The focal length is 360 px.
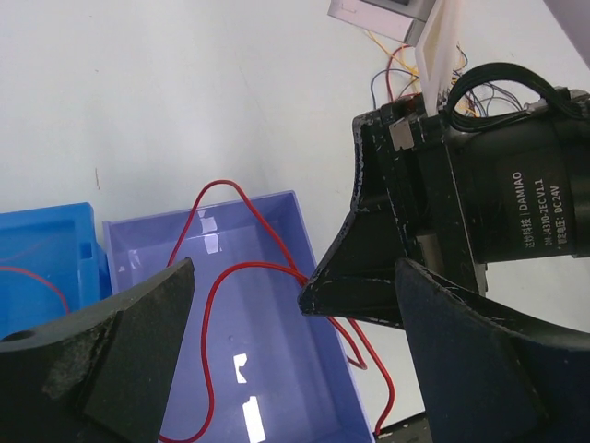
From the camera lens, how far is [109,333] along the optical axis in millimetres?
82

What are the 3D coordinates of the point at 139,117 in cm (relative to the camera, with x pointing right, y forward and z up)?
(-18.1, 40.9, 12.2)

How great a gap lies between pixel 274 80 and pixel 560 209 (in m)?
0.416

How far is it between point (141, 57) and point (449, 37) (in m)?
0.422

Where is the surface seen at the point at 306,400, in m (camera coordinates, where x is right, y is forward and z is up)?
(0.008, 0.341, -0.167)

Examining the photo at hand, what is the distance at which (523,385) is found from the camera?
6.6 cm

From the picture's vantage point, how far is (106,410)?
3.20 inches

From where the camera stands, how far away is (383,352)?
0.379 meters

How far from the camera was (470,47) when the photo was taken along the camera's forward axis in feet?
2.000

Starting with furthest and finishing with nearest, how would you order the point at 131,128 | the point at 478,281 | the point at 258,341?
the point at 131,128, the point at 258,341, the point at 478,281

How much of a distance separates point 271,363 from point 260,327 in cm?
3.5

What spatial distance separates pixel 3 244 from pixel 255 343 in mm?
218

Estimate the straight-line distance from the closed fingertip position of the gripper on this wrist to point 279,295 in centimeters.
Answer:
22.9

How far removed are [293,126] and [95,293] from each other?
30.5 centimetres

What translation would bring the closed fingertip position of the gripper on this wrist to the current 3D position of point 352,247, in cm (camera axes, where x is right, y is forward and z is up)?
(2.9, 3.0, 0.6)

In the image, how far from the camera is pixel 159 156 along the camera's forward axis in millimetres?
398

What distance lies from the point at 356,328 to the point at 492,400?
0.290 m

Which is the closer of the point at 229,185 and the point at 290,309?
the point at 290,309

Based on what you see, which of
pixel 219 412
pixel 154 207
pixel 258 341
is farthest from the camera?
pixel 154 207

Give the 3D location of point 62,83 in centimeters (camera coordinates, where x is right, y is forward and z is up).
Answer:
(-26.6, 40.2, 15.8)

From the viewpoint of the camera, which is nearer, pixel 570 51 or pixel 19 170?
pixel 19 170

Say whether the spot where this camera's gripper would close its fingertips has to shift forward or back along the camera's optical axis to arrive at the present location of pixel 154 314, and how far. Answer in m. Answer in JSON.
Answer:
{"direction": "back", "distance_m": 0.042}

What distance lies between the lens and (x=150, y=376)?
0.345 ft

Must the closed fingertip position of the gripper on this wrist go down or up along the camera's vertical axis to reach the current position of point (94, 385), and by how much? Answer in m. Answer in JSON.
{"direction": "down", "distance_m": 0.017}

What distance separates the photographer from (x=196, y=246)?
369 millimetres

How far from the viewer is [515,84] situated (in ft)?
1.964
